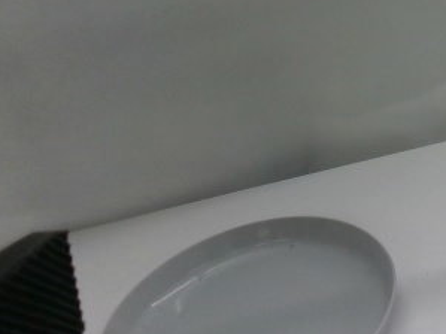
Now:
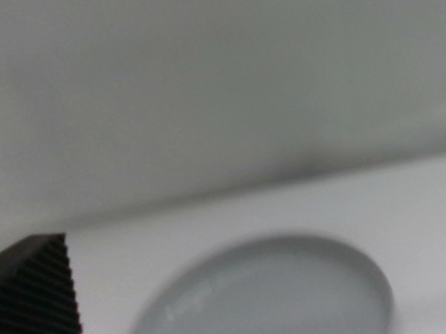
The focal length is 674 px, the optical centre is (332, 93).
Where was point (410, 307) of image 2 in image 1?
[415, 282]
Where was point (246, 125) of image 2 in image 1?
[237, 116]
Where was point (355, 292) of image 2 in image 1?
[355, 271]
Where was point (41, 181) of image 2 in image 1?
[21, 183]
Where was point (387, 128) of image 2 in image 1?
[386, 114]
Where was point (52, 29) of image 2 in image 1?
[29, 17]
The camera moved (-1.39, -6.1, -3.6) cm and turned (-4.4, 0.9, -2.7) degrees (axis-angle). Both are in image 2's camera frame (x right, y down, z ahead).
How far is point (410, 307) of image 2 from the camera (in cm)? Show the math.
Match in image 1: (415, 282)
Lens distortion: small
Corrected for the turn = (415, 282) rotated by (4.4, -0.9, 2.7) degrees = (395, 230)
Shift in y = 230 - 307 = -77 px
Pixels from centre = 230 - 93 = 137 px
Depth = (focal length · move down - pixels from centre · move ahead) / shift = (674 · (-6.1) - 137 · (-3.6)) / (-77) = (-4111.4 - (-493.2)) / (-77) = -3618.2 / (-77) = 47.0 cm
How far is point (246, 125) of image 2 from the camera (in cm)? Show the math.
Match in image 1: (237, 116)
Lens distortion: small
Corrected for the turn = (237, 116) rotated by (4.4, -0.9, 2.7) degrees = (226, 59)
Shift in y = 59 - 125 = -66 px
Pixels from centre = 59 - 93 = -34 px
Depth = (focal length · move down - pixels from centre · move ahead) / shift = (674 · (-6.1) - (-34) · (-3.6)) / (-66) = (-4111.4 - 122.4) / (-66) = -4233.8 / (-66) = 64.1 cm
